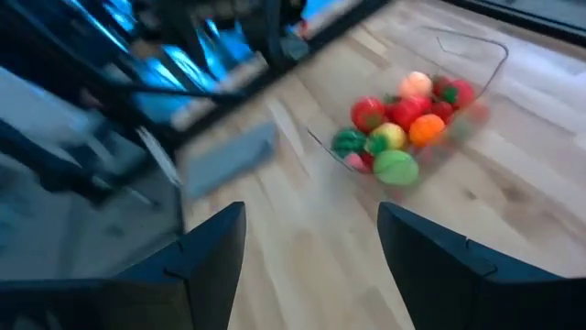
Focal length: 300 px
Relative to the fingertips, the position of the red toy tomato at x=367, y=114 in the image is higher.
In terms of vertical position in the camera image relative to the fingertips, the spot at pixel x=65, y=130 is further up.
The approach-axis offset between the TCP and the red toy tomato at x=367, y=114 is 38.1 cm.
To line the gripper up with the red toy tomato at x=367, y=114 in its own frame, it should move 11.0 cm to the right and 3.8 cm down.
